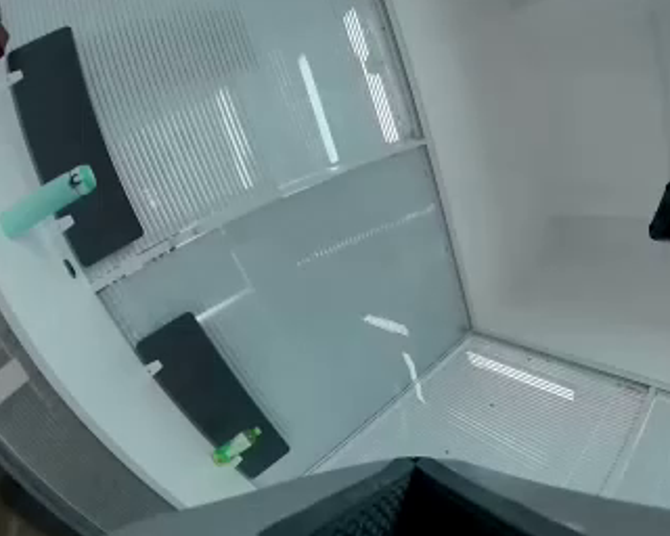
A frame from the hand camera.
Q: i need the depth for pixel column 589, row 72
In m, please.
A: The depth is 1.0 m.
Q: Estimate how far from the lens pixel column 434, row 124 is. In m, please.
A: Looks like 1.6 m.
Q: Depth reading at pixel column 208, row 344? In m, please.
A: Estimated at 1.2 m.
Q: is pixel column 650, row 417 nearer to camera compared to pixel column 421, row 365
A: yes
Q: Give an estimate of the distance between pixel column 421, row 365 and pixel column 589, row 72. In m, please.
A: Around 1.8 m, point to point.
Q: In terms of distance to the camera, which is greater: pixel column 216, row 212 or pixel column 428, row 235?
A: I'd go with pixel column 428, row 235.
